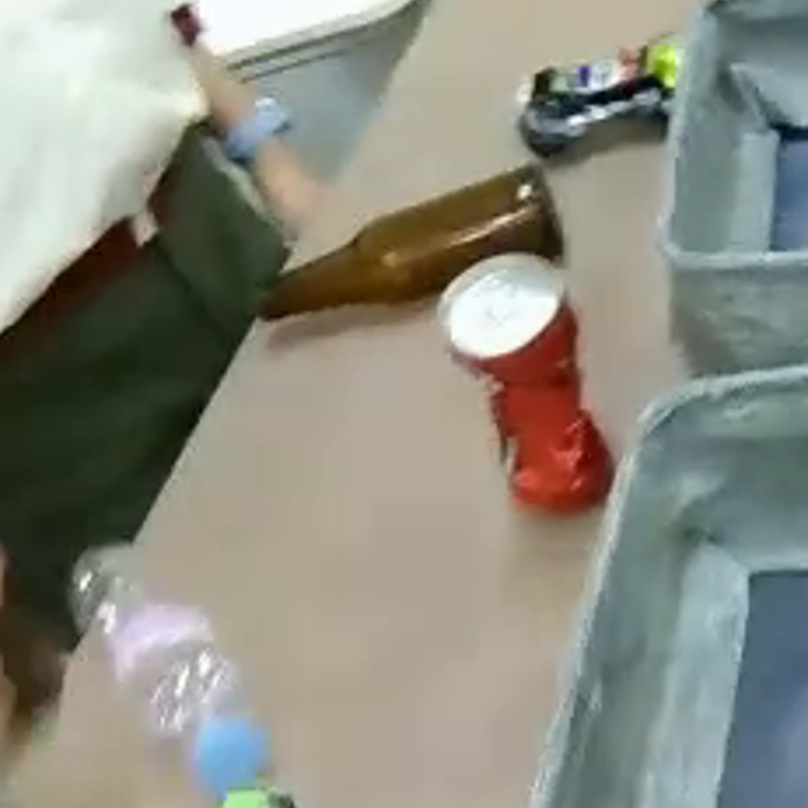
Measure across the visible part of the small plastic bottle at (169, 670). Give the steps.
Real size ≈ 4.6 cm
Edge pixels: (129, 698), (213, 641)
Apparent size = √((213 − 129)² + (698 − 641)²) = 102 px
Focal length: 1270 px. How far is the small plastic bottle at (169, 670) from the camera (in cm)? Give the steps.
Depth = focal length × real size / apparent size = 1270 × 4.6 / 102 = 57.3 cm
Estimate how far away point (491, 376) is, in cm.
51.3
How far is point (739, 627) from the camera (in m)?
0.486
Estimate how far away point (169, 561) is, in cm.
67.5
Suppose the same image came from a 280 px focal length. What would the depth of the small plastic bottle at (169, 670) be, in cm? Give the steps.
Depth = focal length × real size / apparent size = 280 × 4.6 / 102 = 12.6 cm
